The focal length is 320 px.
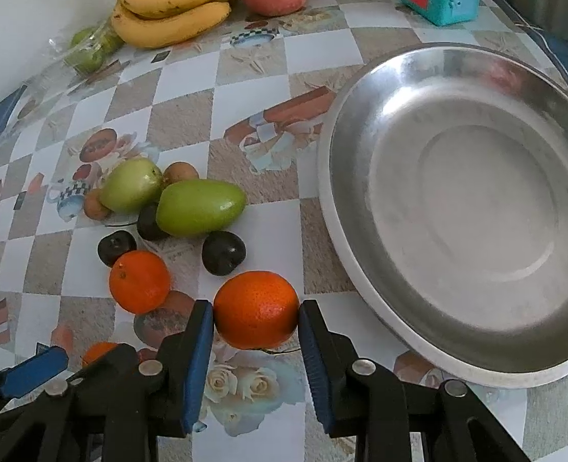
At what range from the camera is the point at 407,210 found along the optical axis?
18.1 centimetres

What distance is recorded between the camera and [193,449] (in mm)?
148

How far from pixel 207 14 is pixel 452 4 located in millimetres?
264

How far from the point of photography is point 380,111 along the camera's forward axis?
202 mm

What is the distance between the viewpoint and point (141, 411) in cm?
5.9

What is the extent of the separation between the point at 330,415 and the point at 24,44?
71.0 cm

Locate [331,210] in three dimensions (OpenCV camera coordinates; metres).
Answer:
(0.024, -0.010, 0.157)

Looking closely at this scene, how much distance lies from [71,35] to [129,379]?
0.584 m

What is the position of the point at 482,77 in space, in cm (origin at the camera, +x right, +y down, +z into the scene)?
(16.2, -11.9, 19.1)

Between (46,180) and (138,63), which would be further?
(138,63)

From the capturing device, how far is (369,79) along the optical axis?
0.190 meters

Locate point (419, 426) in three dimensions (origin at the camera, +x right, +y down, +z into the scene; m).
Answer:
(0.039, 0.053, 0.068)

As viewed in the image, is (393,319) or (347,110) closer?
(393,319)

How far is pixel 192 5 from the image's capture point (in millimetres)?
278

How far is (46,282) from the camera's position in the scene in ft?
0.717

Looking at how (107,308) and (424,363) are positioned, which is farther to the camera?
(107,308)

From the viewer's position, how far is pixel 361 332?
161 mm

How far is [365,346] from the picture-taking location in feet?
0.518

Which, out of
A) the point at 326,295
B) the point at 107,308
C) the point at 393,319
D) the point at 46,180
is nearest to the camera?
the point at 393,319

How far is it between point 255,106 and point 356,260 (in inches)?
6.22

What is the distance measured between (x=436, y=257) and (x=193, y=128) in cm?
20.7

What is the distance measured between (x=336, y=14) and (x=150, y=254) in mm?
298

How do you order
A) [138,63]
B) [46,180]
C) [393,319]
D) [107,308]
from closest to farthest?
[393,319]
[107,308]
[46,180]
[138,63]
